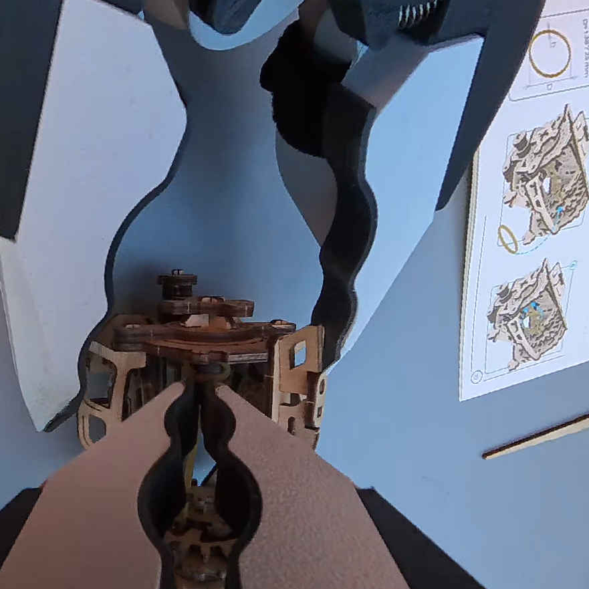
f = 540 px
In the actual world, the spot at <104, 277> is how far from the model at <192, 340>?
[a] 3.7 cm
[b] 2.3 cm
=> a
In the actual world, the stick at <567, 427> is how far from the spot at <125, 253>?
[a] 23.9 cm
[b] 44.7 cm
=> a
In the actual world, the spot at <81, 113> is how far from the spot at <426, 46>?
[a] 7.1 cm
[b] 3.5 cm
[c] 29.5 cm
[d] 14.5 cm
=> a
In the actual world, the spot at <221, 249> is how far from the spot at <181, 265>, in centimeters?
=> 1.6 cm
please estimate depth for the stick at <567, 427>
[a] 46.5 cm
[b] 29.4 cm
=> b
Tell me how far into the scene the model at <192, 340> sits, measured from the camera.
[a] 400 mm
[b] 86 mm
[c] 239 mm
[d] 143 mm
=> d
